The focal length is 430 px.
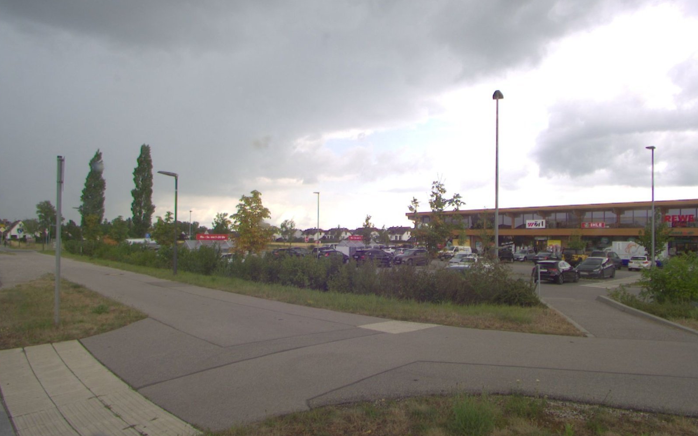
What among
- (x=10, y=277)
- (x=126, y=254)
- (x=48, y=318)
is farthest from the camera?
(x=126, y=254)

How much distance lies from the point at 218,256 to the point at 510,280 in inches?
744

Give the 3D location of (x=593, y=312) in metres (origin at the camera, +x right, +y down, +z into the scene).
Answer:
(5.59, 2.08, 9.53)

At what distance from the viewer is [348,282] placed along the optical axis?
1528 cm

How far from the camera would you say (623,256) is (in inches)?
1798

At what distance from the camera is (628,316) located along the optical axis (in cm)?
892

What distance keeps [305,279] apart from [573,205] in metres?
63.9

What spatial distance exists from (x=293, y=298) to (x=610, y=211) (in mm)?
68795

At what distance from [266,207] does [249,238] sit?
283 centimetres

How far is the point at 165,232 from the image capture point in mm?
35334

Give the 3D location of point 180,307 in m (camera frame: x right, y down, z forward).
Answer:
(-3.46, 1.78, 8.93)

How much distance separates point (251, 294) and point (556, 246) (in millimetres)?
62474

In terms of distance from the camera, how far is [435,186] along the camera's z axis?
598 inches

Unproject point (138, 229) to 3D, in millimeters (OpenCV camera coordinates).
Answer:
(-35489, 1962, 73761)

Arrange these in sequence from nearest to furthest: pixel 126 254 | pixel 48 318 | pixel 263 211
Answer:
pixel 48 318 < pixel 263 211 < pixel 126 254

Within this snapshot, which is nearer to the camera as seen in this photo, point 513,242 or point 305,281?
point 305,281

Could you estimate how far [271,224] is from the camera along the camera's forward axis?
80.3 ft

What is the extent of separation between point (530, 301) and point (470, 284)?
5.74ft

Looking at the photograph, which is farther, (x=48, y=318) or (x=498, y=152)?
(x=498, y=152)

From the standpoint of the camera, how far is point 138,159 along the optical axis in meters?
75.2

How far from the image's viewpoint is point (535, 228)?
65.1m

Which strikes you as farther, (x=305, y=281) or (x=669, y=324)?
(x=305, y=281)

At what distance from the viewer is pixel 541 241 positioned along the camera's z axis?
215 feet
